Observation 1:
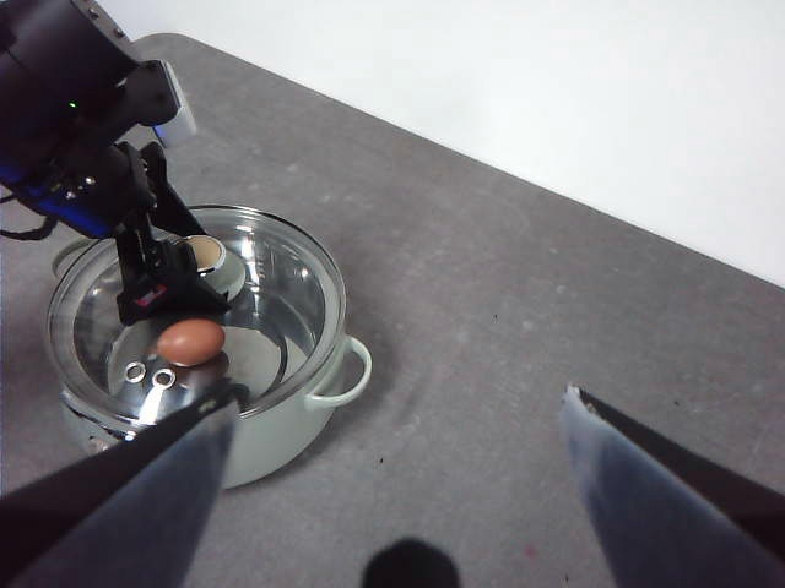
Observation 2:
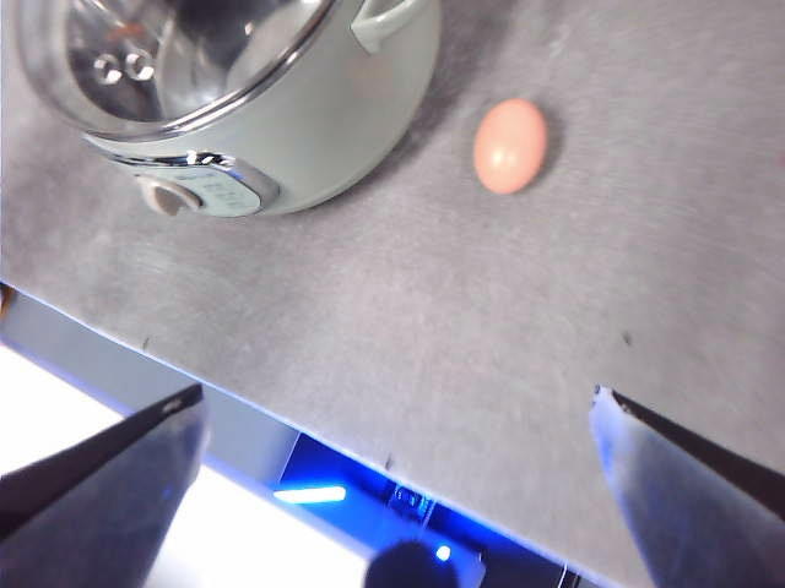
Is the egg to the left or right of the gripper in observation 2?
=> Right
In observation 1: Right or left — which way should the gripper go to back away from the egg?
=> Right
